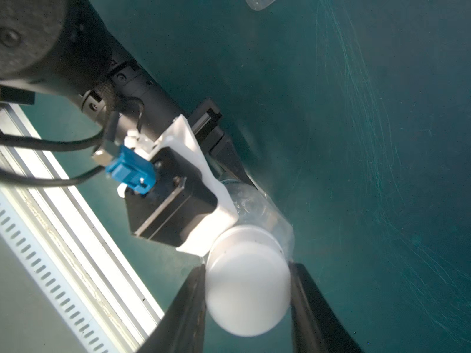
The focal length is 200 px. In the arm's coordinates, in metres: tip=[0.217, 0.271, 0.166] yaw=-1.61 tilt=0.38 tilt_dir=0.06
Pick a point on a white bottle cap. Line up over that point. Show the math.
White bottle cap: at (248, 293)
Spot straight below the gripper: (241, 278)
Offset right in the image ≈ 0.004 m
Offset up in the image ≈ -0.001 m
Image right, in the arm's axes = (cos(yaw), sin(yaw)) = (cos(-1.61), sin(-1.61)) = (-0.039, -0.999)
Image up, in the arm's axes = (-sin(yaw), cos(yaw)) = (0.999, -0.039)
Move = offset right × image right + offset up × image up = 0.004 × (-0.039, -0.999) + (-0.001) × (0.999, -0.039) = (-0.001, -0.004) m
New position = tip + move = (0.217, 0.271) + (-0.001, -0.004) = (0.216, 0.267) m
Distance to move = √((-0.001)² + (-0.004)²) = 0.004 m
Lined up already (within 0.02 m)? 0.004 < 0.02, so yes
